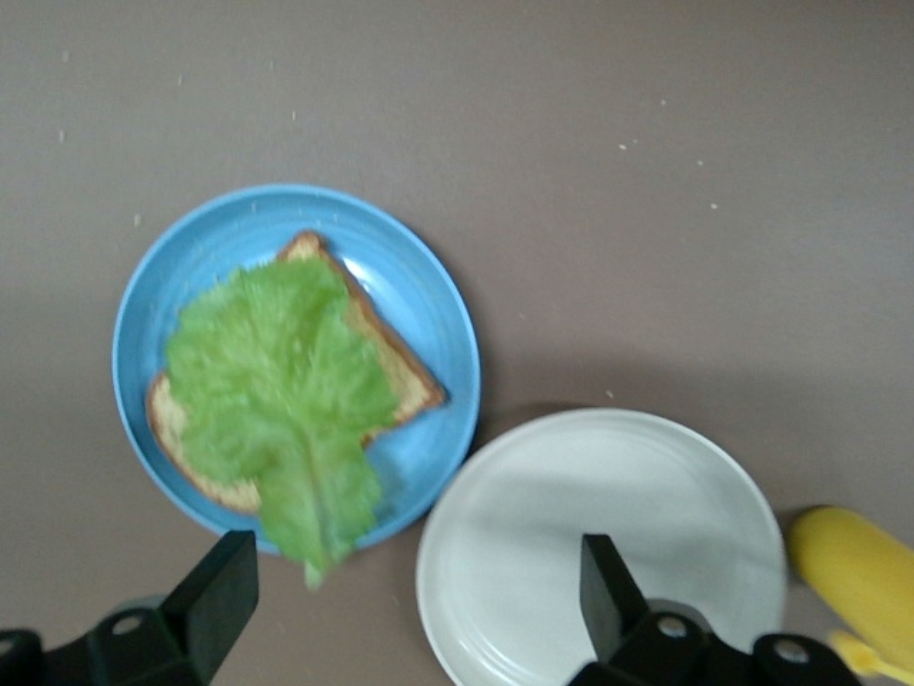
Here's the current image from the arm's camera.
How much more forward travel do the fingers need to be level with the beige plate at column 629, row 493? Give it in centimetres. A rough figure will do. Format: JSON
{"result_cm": 14}
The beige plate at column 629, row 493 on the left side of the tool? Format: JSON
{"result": false}
